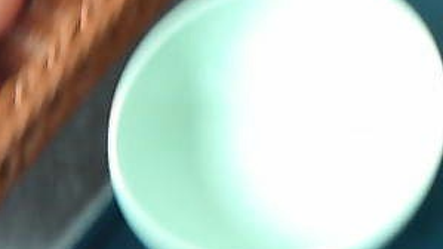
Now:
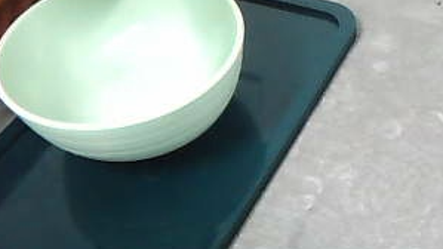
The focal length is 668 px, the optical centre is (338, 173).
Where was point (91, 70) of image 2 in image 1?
[235, 106]
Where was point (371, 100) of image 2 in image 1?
out of view
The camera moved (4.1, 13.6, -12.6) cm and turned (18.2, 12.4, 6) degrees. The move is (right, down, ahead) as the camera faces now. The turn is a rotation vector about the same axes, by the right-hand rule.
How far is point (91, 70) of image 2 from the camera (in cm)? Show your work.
In image 1: (235, 106)
Lens distortion: small
Corrected for the turn = (235, 106) rotated by (-18.2, -12.4, -6) degrees = (79, 344)
Parallax in y = 344 - 70 = 274 px
Pixels from centre = 344 - 173 = 171 px
Depth = (focal length * move down - pixels from centre * move ahead) / parallax = (668 * 13.6 - 171 * (-12.6)) / 274 = (9084.8 - (-2154.6)) / 274 = 11239.4 / 274 = 41.0 cm
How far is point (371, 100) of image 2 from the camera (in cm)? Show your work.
In image 1: out of view, so can't triangulate
Estimated depth: about 41.8 cm
